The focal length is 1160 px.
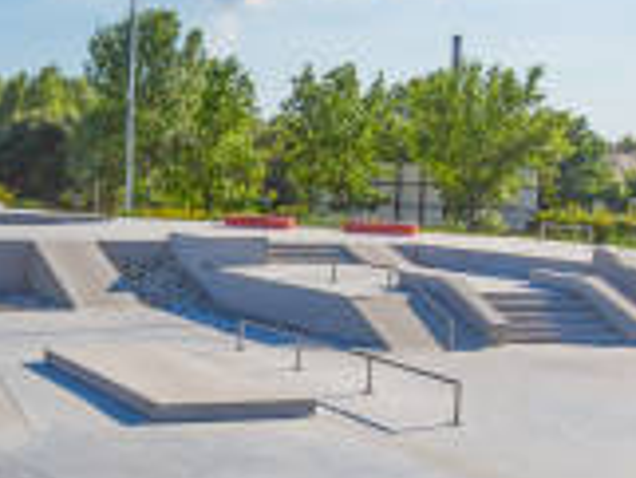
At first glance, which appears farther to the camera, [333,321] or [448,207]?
[448,207]

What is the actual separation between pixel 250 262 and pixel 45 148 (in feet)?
130

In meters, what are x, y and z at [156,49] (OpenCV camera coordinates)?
(-6.25, -7.29, 44.27)

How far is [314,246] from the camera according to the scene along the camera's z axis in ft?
77.8

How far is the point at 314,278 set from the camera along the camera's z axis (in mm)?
20264

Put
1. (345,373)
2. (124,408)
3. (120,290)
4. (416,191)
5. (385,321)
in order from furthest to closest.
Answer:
(416,191)
(120,290)
(385,321)
(345,373)
(124,408)

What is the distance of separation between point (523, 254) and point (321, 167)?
20111 millimetres

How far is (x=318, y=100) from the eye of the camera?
43.7m

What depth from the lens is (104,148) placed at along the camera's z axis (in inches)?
1782

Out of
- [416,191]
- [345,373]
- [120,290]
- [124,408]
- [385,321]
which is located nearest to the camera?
[124,408]

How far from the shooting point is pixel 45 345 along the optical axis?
14.7 metres

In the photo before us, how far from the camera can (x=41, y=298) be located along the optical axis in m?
20.2

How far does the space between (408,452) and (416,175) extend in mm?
31308

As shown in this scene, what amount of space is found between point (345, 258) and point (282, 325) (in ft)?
17.0

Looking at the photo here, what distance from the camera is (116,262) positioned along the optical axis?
73.0 ft

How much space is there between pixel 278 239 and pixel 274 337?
7.38 metres

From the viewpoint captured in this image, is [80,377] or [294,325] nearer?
[80,377]

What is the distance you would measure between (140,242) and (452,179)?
2039 centimetres

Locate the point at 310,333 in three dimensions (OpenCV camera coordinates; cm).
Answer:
(-18, 143, 1787)

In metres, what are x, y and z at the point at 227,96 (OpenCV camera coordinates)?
(-3.45, -5.26, 43.13)

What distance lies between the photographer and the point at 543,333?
17.9 m

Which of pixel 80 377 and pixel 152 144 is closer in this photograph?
pixel 80 377

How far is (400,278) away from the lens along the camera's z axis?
1927cm
